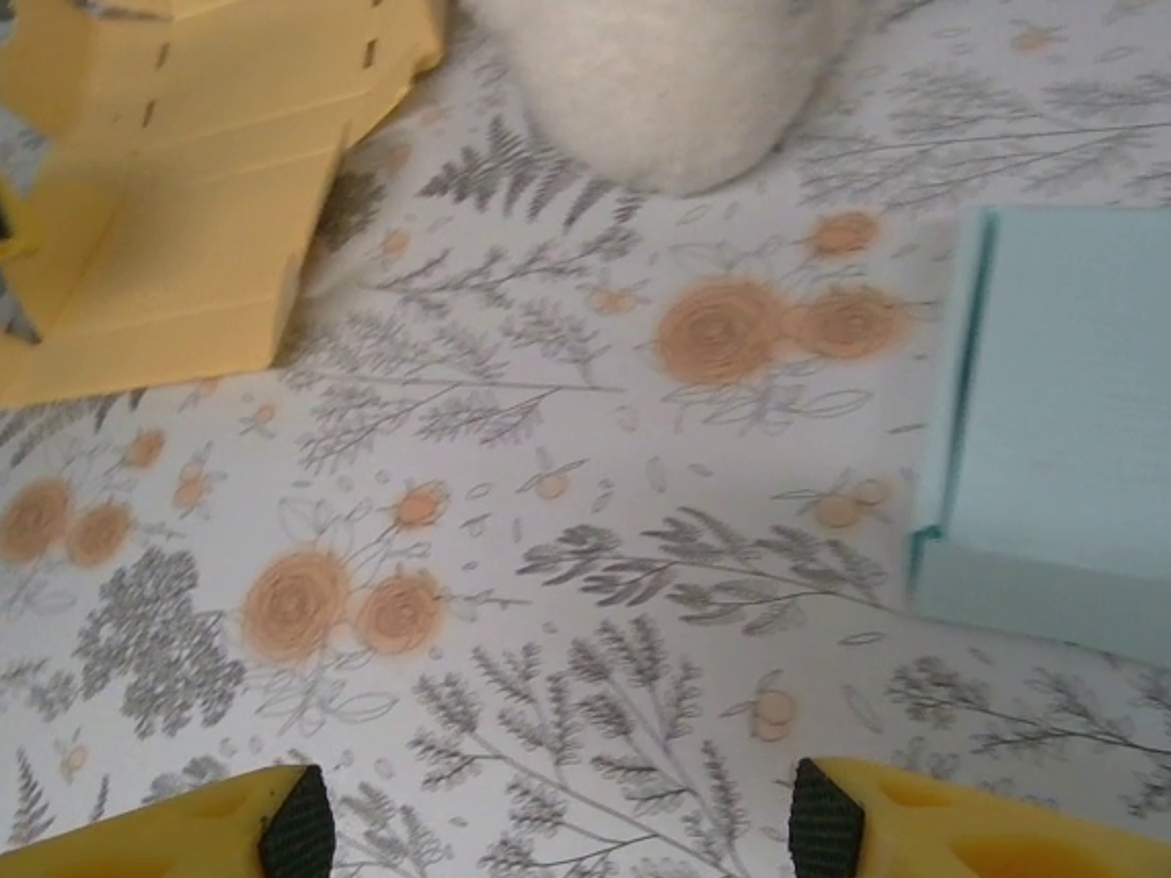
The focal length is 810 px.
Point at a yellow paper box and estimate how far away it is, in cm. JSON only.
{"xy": [198, 186], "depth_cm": 41.4}
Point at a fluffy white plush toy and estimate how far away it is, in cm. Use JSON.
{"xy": [660, 72], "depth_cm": 25.0}
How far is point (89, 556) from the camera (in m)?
0.316
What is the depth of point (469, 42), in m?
0.403
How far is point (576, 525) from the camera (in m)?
0.257
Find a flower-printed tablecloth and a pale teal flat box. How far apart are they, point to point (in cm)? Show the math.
Flower-printed tablecloth: pixel (568, 535), depth ~ 25.6 cm
Pale teal flat box: pixel (1081, 412), depth ~ 18.1 cm
Difference in the image plane ~ 12.0 cm
Depth difference = 25.6 - 18.1 = 7.5 cm
Straight-line distance = sqrt(difference in the image plane**2 + depth difference**2) = sqrt(12.0**2 + 7.5**2) = 14.2 cm
